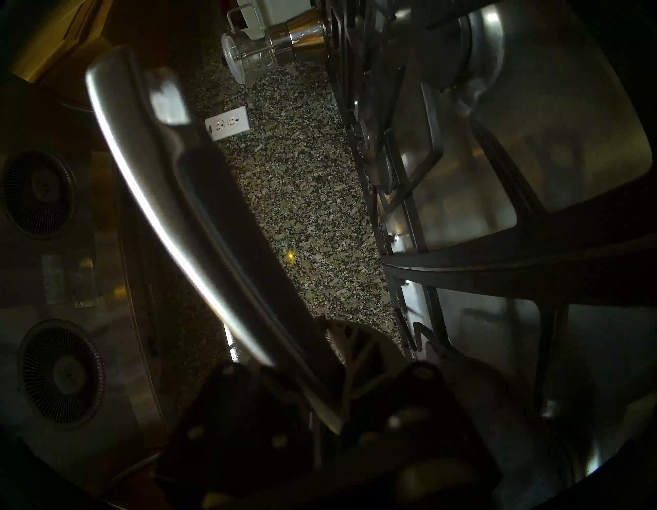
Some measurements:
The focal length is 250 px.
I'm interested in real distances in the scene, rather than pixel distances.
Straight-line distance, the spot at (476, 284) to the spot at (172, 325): 65 centimeters.
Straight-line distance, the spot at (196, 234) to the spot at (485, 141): 12 centimeters.
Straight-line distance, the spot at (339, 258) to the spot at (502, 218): 45 centimeters.
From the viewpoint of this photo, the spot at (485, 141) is 10 centimeters away.
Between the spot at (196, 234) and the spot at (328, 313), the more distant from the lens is the spot at (328, 313).
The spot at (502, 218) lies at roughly 11 centimeters from the camera.
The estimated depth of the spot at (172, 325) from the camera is 58 centimeters.
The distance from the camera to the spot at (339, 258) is 56 centimeters.
